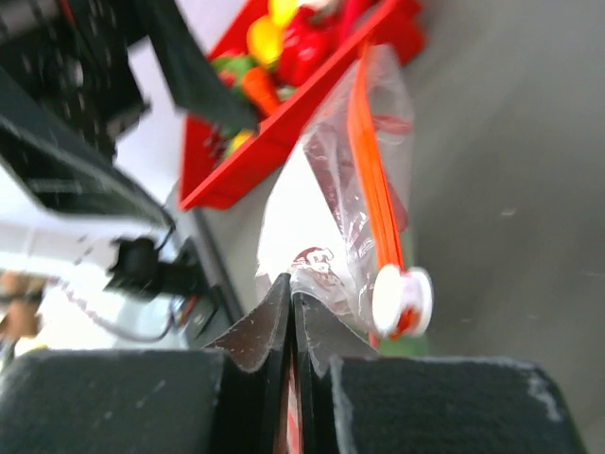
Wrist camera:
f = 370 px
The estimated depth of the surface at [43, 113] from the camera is 6.8 in.
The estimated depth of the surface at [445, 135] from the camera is 13.4 in.
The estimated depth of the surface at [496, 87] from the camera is 12.3 in.
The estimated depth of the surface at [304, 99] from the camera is 16.0 in.
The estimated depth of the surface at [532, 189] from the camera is 10.7 in.
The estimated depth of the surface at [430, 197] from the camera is 13.2 in.
